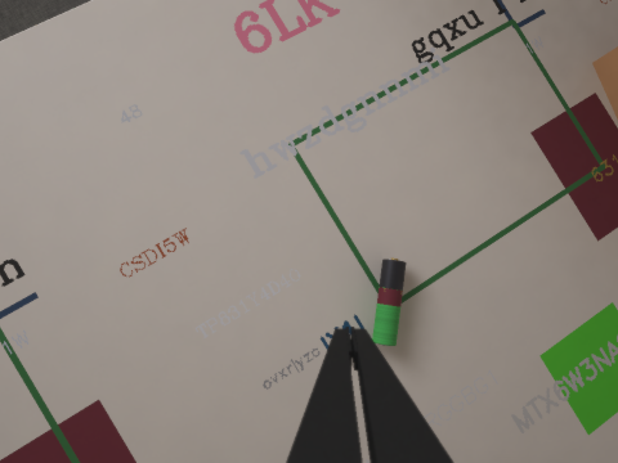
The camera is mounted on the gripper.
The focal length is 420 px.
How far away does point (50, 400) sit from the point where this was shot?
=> ~23.4 cm
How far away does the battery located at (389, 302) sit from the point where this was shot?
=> ~24.6 cm
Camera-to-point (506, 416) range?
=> ~26.2 cm
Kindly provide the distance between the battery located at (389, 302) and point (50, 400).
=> ~19.5 cm
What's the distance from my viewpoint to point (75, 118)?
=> ~25.1 cm
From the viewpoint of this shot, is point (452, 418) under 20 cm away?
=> No
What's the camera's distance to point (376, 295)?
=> ~26.0 cm
